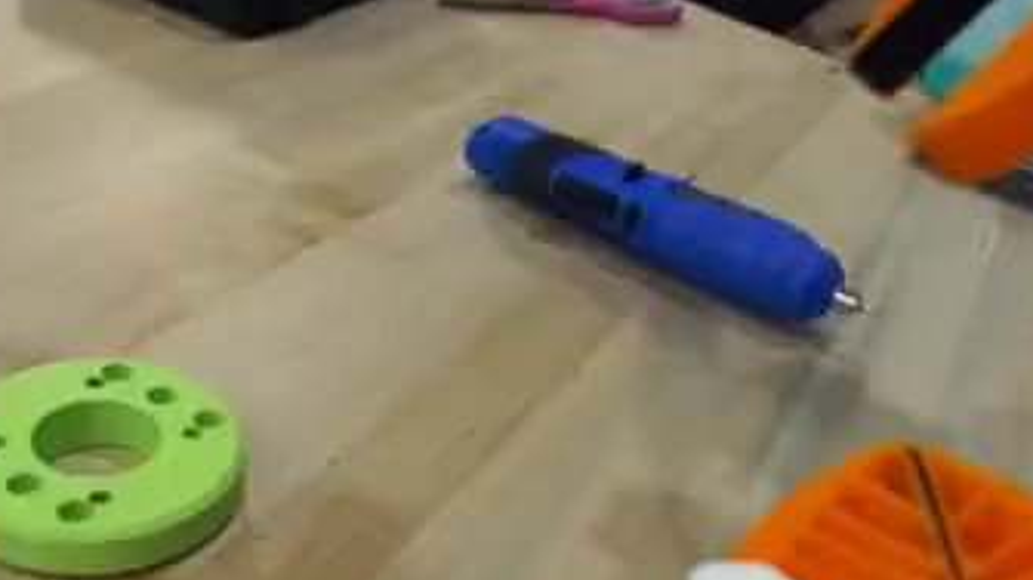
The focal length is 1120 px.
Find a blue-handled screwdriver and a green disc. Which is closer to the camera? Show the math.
Blue-handled screwdriver: pixel (713, 242), depth ~ 54.2 cm
Green disc: pixel (87, 455), depth ~ 37.6 cm
Depths: 37.6 < 54.2
Closer to the camera: green disc
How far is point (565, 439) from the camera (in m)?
0.450
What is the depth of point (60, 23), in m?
0.629
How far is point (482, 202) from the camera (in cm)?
58.9
